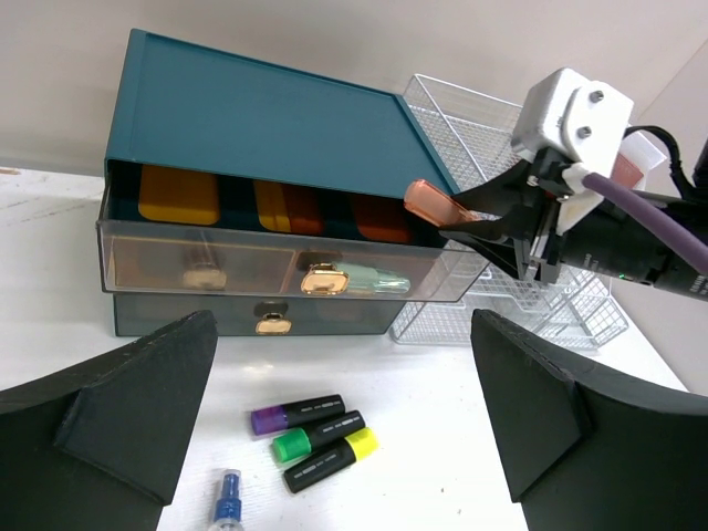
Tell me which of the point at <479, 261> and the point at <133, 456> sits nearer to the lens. The point at <133, 456>.
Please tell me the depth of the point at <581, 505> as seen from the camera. 0.078 m.
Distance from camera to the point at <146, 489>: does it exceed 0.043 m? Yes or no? Yes.
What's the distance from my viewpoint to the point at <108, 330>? 0.460 m.
